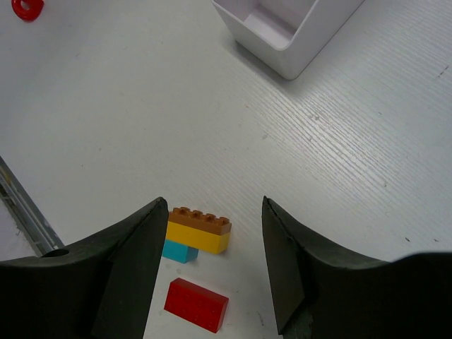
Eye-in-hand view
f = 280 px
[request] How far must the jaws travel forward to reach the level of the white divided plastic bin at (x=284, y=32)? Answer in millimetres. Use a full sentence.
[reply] The forward offset of the white divided plastic bin at (x=284, y=32) from the gripper's fingertips along the tool axis is 223 mm.
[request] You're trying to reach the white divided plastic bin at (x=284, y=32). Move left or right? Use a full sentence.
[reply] The white divided plastic bin at (x=284, y=32) is positioned to the gripper's right.
